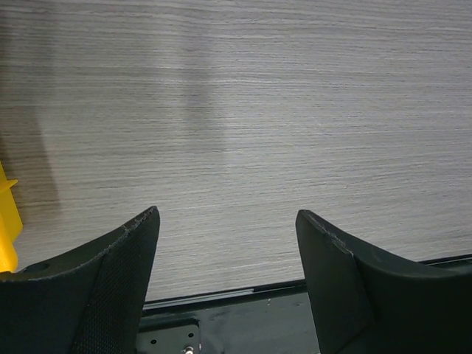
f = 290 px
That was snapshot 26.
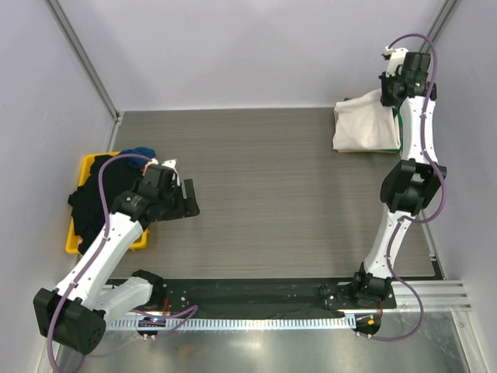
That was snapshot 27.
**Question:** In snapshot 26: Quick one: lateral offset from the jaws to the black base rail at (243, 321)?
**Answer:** right 1.2 centimeters

